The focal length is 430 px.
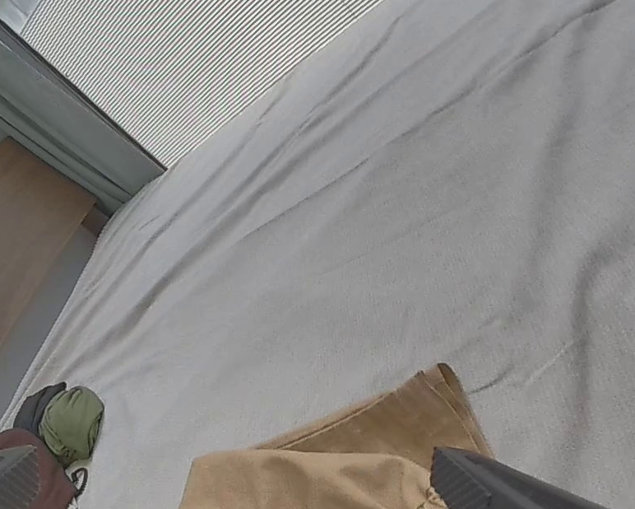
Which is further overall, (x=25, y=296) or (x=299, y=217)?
(x=25, y=296)

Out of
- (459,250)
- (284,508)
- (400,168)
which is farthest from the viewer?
(400,168)

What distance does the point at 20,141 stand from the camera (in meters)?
1.153

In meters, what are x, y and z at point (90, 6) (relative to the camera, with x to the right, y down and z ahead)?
(-0.649, -0.747, 1.030)

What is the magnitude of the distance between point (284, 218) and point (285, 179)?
9.6 cm

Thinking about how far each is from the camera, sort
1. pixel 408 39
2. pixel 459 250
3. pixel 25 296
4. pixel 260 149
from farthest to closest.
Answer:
pixel 25 296, pixel 260 149, pixel 408 39, pixel 459 250

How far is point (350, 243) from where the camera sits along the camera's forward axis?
0.411 m

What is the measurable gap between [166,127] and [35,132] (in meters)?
0.437

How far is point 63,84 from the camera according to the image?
1.141m

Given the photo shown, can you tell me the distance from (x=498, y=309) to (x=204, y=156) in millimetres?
920

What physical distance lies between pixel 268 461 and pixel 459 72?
454mm

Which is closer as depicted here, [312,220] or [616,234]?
[616,234]

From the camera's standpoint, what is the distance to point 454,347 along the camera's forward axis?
268 millimetres

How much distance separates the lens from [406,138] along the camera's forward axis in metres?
0.462

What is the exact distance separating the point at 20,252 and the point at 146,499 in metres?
1.000

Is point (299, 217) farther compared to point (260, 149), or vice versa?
point (260, 149)

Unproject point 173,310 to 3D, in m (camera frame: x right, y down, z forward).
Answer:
(-0.196, 0.079, 0.564)

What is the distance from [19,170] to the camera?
114.1 centimetres

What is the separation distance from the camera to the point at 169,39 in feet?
3.639

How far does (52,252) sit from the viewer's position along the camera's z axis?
112.3 cm

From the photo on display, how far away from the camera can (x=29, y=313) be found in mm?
982

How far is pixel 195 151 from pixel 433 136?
2.913ft

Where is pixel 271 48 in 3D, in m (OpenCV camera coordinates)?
(-0.118, -0.588, 1.138)
